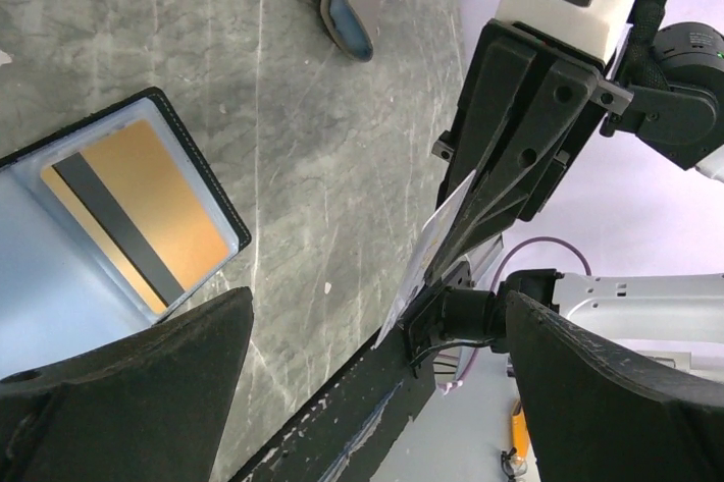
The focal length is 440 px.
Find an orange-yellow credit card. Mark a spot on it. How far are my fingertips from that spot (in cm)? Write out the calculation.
Where the fingertips would meet: pixel (377, 299), depth ≈ 14.9 cm
Orange-yellow credit card: pixel (118, 183), depth ≈ 20.8 cm
Ahead = object depth - fingertip depth = 20.8 - 14.9 = 5.9 cm
Right of the fingertips ≈ -12.6 cm
Down from the fingertips ≈ -4.8 cm
Total distance = √(ahead² + right² + down²) = √(5.9² + (-12.6)² + (-4.8)²) = 14.7 cm
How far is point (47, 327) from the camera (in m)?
0.186
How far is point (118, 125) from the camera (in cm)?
20.8
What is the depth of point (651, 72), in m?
0.257
